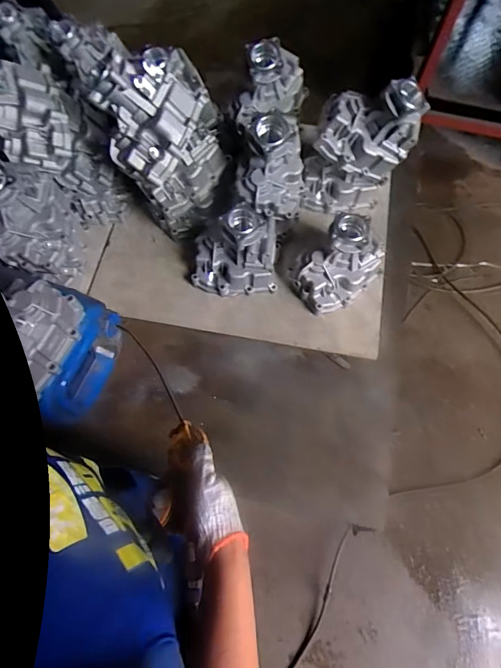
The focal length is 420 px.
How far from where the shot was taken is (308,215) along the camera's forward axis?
127.8 cm

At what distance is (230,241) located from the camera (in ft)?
3.38

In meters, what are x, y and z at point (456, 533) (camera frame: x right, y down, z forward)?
(0.666, 0.644, 1.327)

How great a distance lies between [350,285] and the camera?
3.587ft

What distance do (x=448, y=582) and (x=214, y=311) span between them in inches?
43.18

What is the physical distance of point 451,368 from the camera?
4.989 feet

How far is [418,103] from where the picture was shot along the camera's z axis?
3.268 feet

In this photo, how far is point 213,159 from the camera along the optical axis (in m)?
1.08

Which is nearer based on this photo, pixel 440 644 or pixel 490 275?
pixel 440 644

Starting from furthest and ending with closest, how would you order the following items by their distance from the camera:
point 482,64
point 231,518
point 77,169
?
point 482,64, point 77,169, point 231,518

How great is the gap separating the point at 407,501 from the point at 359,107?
3.834 feet

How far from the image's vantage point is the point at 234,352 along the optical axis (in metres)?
1.10

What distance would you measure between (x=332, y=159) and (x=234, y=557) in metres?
1.02

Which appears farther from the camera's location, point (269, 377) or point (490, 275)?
point (490, 275)

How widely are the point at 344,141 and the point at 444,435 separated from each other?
1008mm

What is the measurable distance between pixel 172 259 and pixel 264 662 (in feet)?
3.95

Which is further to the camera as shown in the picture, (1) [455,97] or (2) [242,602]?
(1) [455,97]

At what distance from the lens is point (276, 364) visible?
1.09 metres

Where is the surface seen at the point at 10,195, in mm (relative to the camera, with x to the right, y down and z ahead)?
(-526, -302, 922)

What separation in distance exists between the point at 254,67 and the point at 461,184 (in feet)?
4.12

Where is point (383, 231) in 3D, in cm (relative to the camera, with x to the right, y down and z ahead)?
(40.5, -31.0, 127.2)

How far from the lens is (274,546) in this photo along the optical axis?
1311 millimetres

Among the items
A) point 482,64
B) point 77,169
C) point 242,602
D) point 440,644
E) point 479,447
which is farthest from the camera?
point 482,64
